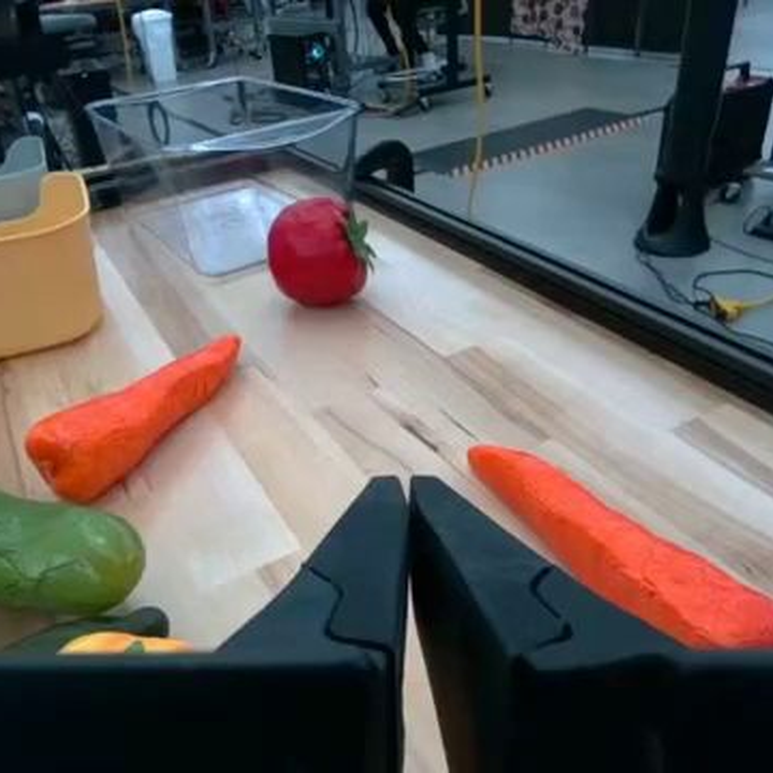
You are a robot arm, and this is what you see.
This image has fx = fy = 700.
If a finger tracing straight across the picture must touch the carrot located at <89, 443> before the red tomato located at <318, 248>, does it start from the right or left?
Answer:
Left
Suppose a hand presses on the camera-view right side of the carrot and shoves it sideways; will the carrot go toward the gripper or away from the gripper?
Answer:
Away from the gripper
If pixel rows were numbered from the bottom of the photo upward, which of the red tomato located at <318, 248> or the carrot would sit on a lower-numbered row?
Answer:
The carrot
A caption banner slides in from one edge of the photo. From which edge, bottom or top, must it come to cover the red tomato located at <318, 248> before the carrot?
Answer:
Top
